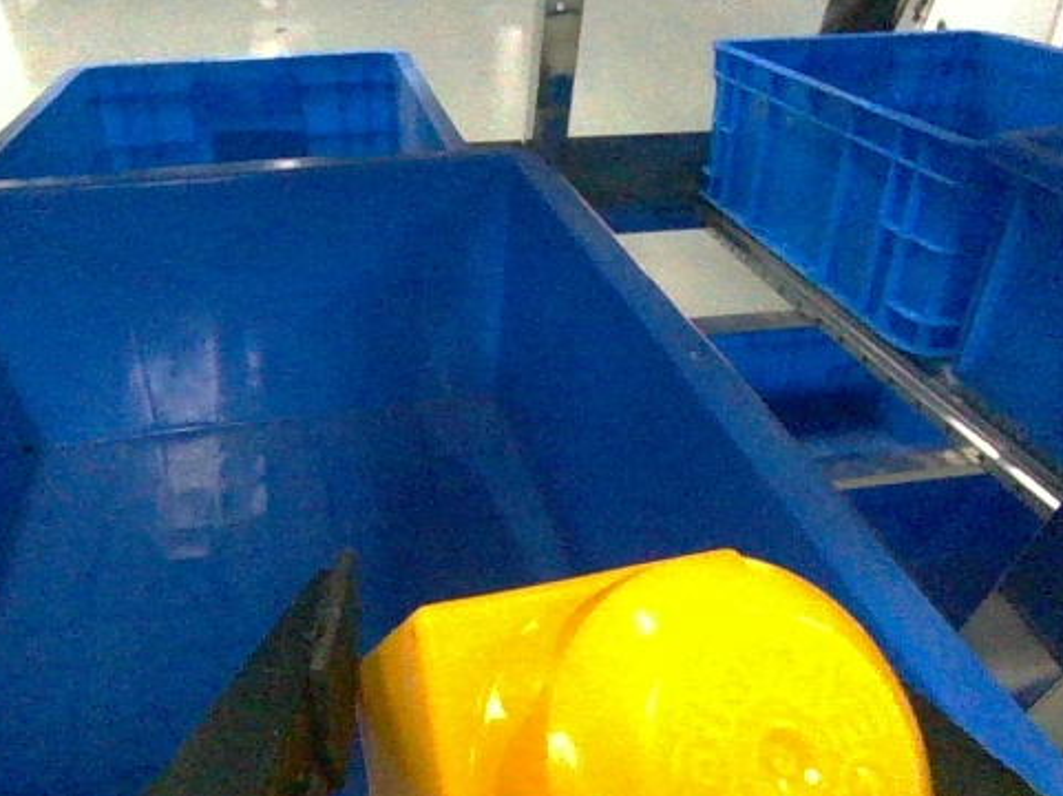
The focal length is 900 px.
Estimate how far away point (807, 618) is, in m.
0.070
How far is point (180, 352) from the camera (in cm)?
55.7
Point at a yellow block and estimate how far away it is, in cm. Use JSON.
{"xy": [655, 744], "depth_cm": 6.1}
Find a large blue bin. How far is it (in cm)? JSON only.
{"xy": [171, 522], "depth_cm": 51.5}
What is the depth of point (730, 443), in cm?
29.2
